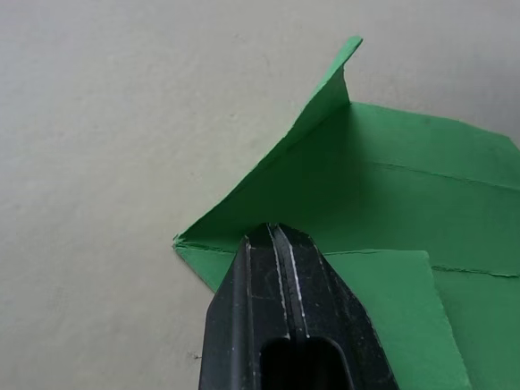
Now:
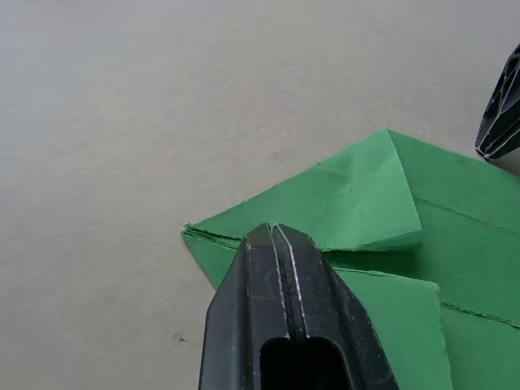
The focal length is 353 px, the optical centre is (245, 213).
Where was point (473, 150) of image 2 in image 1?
[437, 108]
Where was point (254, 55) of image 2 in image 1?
[208, 32]
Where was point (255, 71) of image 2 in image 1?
[214, 50]
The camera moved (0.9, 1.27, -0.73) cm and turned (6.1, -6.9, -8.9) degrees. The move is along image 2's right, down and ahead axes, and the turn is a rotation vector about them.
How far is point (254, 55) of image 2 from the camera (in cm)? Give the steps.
Same point in image 1: (208, 32)
Lens distortion: small
Without the rotation = (208, 32) rotated by (-6.1, 6.9, 8.9) degrees = (275, 77)
Shift in y = 77 - 55 = 22 px
Pixels from centre = 77 - 213 = -136 px
Depth = (focal length × move down - pixels from centre × move ahead) / shift = (353 × 1.27 - (-136) × (-0.73)) / 22 = (448.31 - 99.28) / 22 = 349.03 / 22 = 15.9 cm
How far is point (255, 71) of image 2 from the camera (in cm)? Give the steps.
Same point in image 1: (214, 50)
Lens distortion: small
Without the rotation = (214, 50) rotated by (-6.1, 6.9, 8.9) degrees = (279, 94)
Shift in x = 279 - 255 = 24 px
Pixels from centre = 279 - 245 = 34 px
Depth = (focal length × move right - pixels from centre × move ahead) / shift = (353 × 0.9 - 34 × (-0.73)) / 24 = (317.7 - (-24.82)) / 24 = 342.52 / 24 = 14.3 cm
